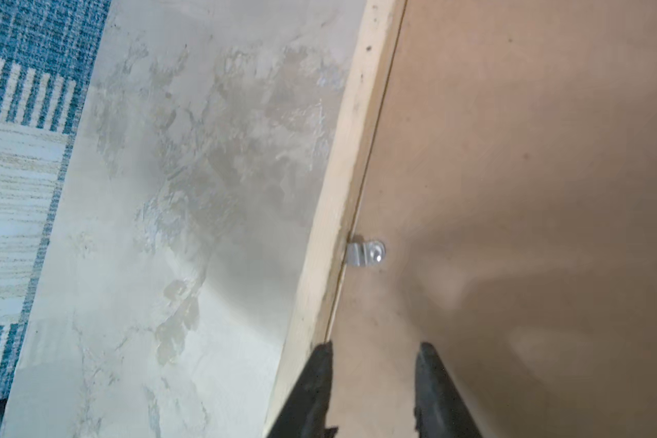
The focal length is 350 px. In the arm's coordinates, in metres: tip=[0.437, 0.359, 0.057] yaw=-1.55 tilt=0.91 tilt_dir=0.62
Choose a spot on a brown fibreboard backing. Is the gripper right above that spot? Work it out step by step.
Brown fibreboard backing: at (634, 185)
Where the gripper would land: (422, 346)
Error right in the picture ≈ 0.065 m
Error up in the picture ≈ 0.044 m
Picture right, in the arm's axes = (cos(yaw), sin(yaw)) = (cos(-1.55), sin(-1.55)) = (0.021, -1.000)
Picture up, in the arm's axes = (-sin(yaw), cos(yaw)) = (1.000, 0.021)
Move = error right × picture right + error up × picture up = 0.065 × (0.021, -1.000) + 0.044 × (1.000, 0.021) = (0.045, -0.064) m
Goal = tip + move = (0.437, 0.359) + (0.045, -0.064) = (0.482, 0.295) m
Length of the move = √(0.045² + (-0.064)²) = 0.078 m
Lined up (within 0.02 m)? 0.078 ≥ 0.02, so no
